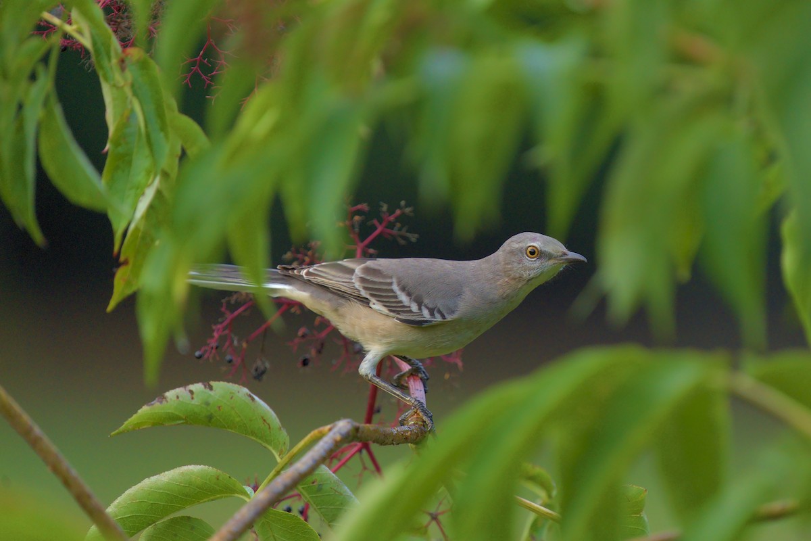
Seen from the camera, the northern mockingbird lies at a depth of 0.733 m.
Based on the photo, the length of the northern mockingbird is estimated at 0.222 m.
